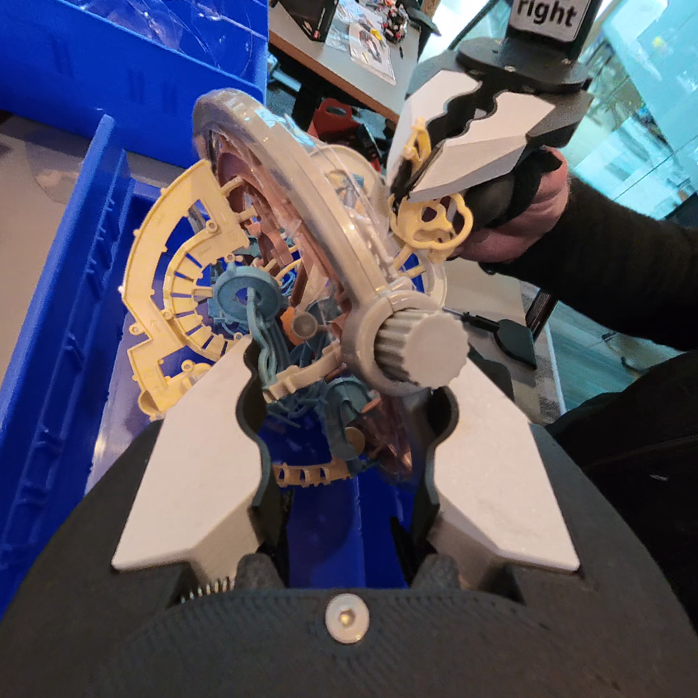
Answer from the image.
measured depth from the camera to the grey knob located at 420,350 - 8.8 cm
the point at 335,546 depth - 24.6 cm
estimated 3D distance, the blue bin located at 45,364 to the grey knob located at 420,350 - 17.0 cm
